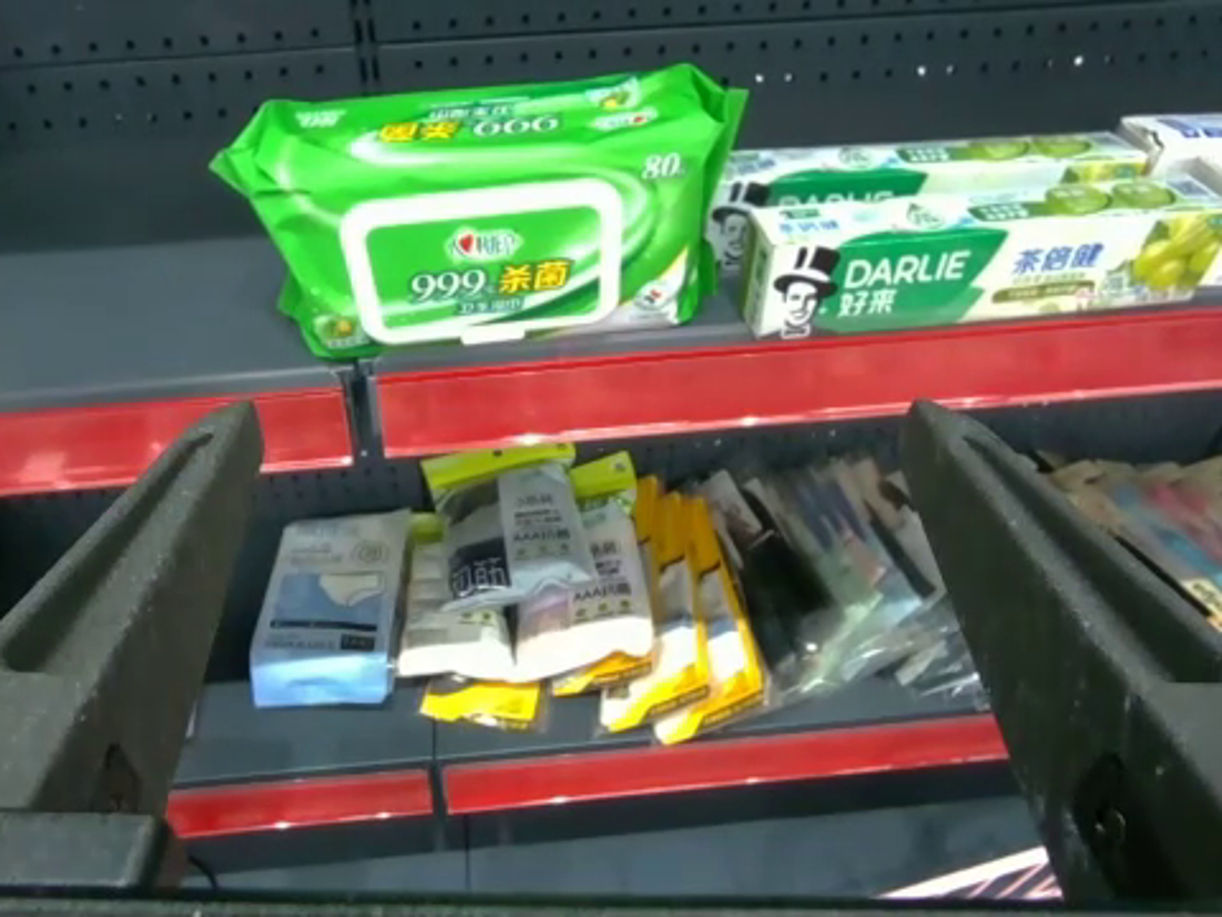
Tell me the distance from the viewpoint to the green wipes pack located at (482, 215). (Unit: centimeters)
33.5 centimeters.
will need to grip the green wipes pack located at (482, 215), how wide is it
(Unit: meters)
0.107 meters.
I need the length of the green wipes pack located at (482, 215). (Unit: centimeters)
18.0 centimeters.
